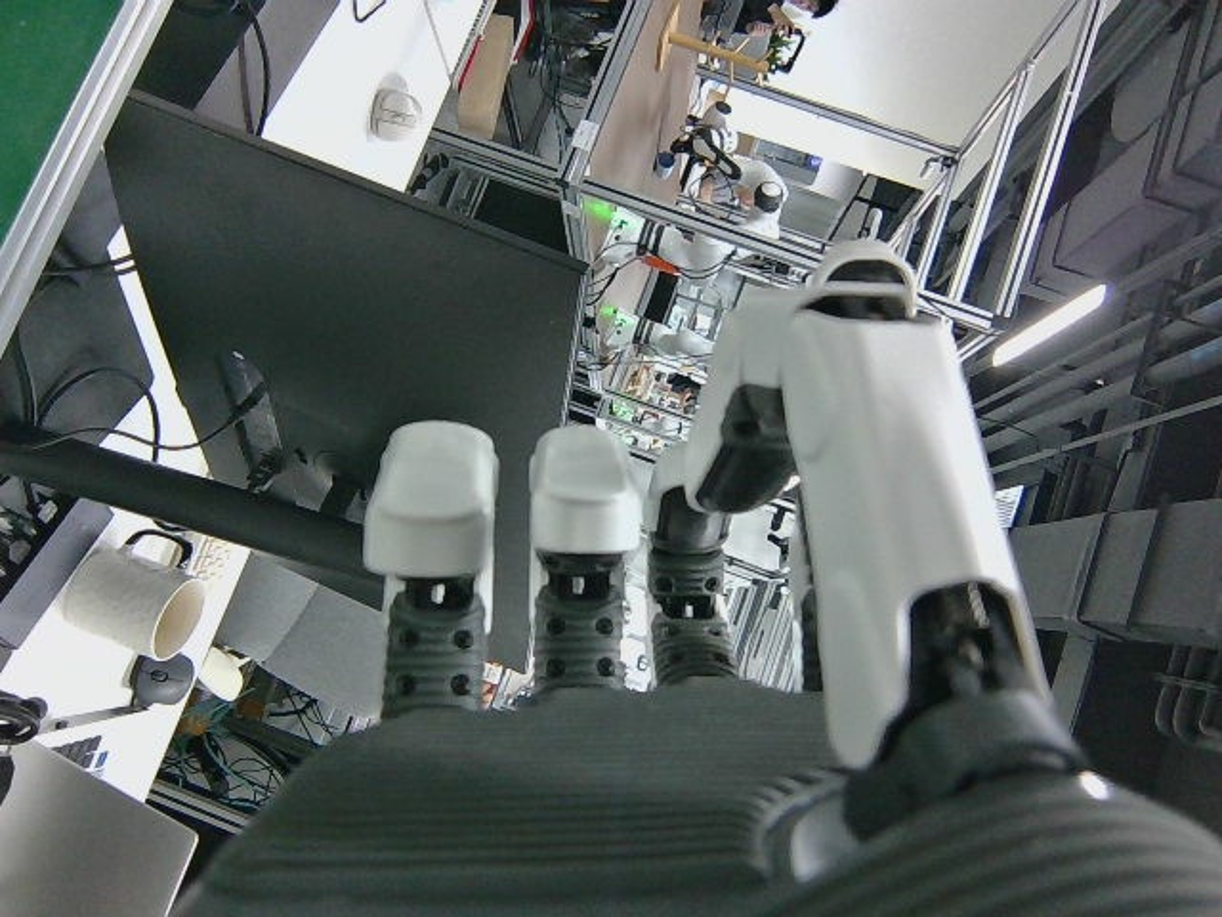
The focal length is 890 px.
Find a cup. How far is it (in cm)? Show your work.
Pixel: (128, 600)
Edge pixels: (84, 563), (202, 613)
Apparent size = √((202 − 84)² + (613 − 563)²) = 128 px
True size ≈ 11.9 cm
Depth = focal length × true size / apparent size = 890 × 11.9 / 128 = 82.7 cm
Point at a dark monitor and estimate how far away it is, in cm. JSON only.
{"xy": [379, 310], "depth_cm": 54.7}
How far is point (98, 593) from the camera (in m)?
0.810
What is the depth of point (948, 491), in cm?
10.8
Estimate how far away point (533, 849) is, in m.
0.162
